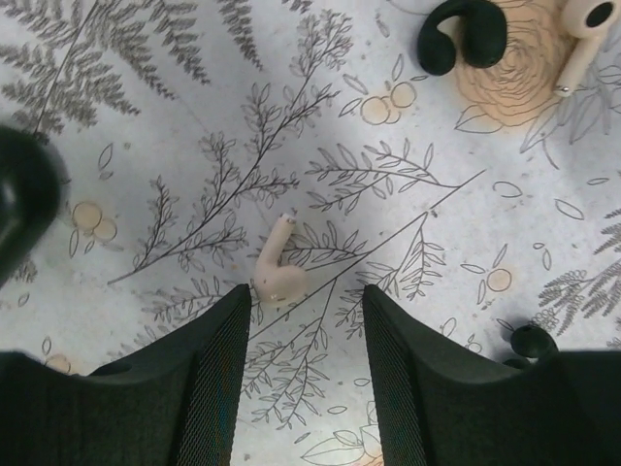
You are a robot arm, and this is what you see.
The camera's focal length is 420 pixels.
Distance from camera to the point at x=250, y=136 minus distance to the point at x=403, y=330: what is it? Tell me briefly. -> 43mm farther.
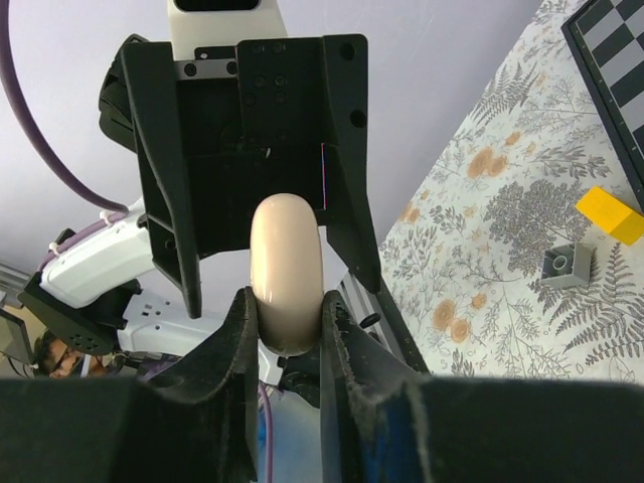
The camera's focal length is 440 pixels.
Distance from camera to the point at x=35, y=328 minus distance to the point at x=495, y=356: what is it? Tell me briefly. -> 295mm farther.
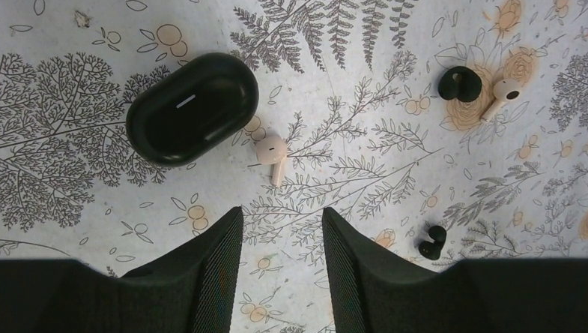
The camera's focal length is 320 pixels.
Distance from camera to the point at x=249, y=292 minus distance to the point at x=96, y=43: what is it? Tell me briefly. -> 70mm farther.
